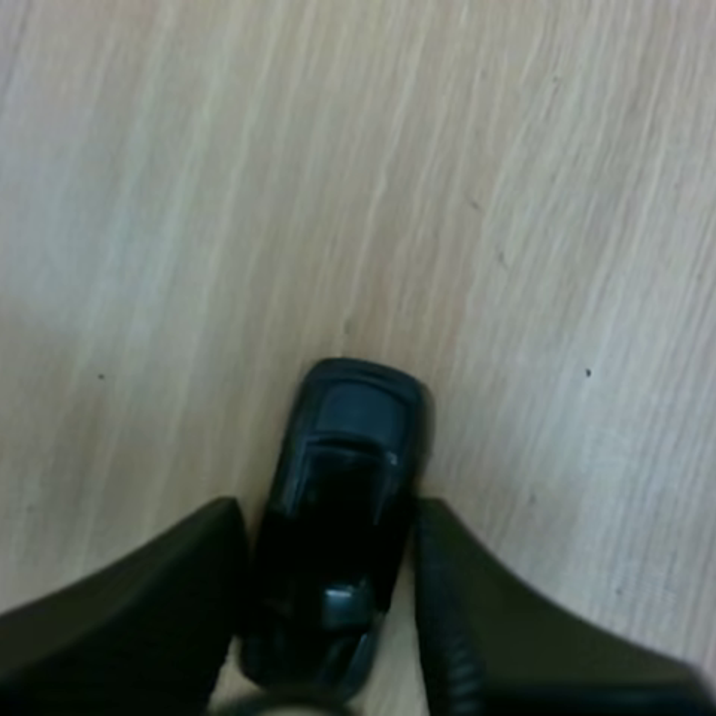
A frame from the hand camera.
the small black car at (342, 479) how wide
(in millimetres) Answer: Somewhere near 27 millimetres.
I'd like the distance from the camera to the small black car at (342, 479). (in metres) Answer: The camera is 0.108 metres from the small black car at (342, 479).
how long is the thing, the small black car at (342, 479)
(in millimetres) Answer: Around 60 millimetres, longest side.
